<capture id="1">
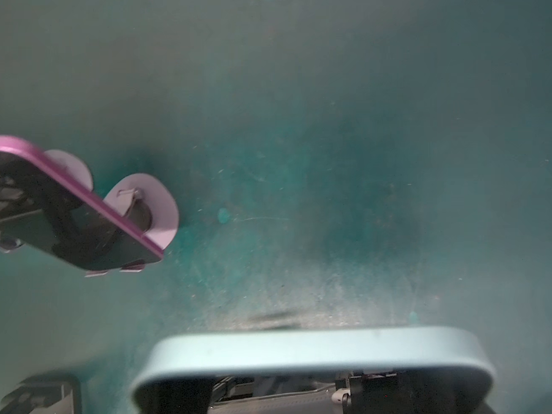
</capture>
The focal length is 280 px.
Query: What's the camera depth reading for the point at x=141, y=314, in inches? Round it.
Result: 13 inches
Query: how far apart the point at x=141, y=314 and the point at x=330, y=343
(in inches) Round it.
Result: 13 inches
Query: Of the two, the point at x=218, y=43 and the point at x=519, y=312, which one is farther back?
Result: The point at x=218, y=43
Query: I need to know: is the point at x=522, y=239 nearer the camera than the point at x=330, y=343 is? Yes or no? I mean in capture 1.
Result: No
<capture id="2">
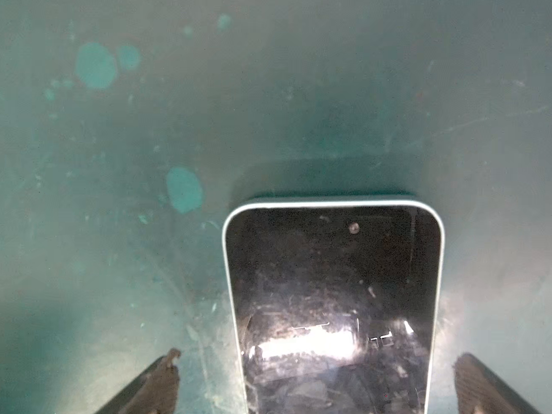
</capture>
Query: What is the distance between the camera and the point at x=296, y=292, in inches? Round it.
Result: 4 inches
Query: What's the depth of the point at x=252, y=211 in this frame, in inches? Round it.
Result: 4 inches
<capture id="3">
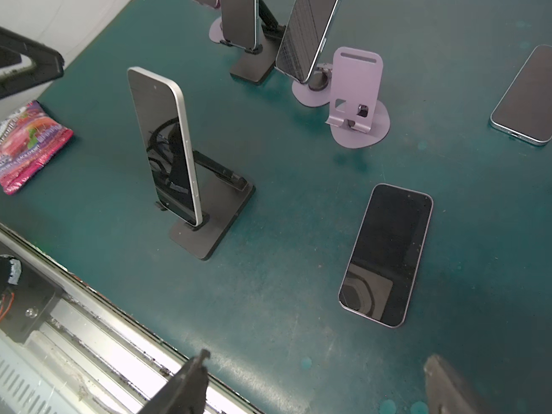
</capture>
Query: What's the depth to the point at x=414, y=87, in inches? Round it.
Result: 15 inches
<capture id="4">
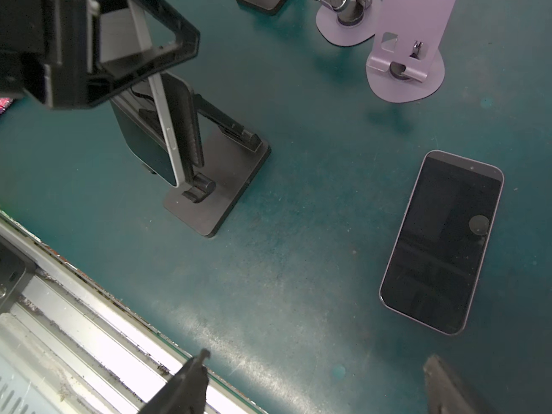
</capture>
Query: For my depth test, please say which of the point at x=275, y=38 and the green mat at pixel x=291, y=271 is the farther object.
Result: The point at x=275, y=38
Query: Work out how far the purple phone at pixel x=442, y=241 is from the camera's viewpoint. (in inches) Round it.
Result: 9 inches
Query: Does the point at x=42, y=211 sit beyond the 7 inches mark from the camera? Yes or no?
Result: Yes
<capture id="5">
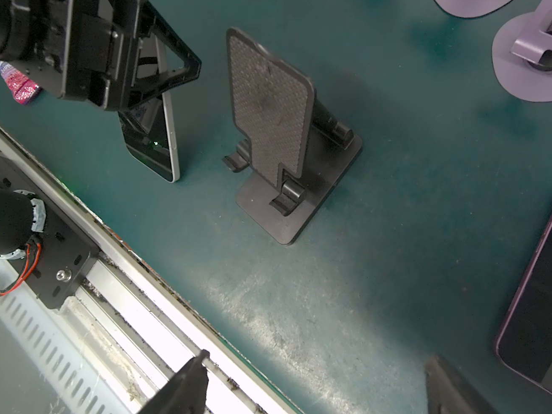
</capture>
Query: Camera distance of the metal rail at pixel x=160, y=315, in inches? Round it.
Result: 11 inches
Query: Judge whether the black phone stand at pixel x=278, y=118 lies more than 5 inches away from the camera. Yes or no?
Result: Yes
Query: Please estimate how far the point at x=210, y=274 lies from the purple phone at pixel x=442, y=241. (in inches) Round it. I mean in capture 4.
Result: 9 inches
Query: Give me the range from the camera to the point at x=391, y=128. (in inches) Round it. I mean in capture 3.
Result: 15 inches
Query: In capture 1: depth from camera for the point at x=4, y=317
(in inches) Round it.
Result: 14 inches
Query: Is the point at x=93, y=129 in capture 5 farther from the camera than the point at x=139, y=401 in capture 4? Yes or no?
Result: Yes
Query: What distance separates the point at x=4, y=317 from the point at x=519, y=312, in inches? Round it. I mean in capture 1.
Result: 21 inches
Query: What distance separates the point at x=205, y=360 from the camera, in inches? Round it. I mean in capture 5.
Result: 10 inches
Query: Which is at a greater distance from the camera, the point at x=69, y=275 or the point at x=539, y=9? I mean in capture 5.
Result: The point at x=69, y=275
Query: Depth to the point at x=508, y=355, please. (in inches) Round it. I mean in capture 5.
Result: 7 inches
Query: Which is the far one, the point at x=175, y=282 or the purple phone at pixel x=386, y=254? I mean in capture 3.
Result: The point at x=175, y=282
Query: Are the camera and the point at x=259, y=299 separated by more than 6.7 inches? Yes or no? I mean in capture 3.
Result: Yes
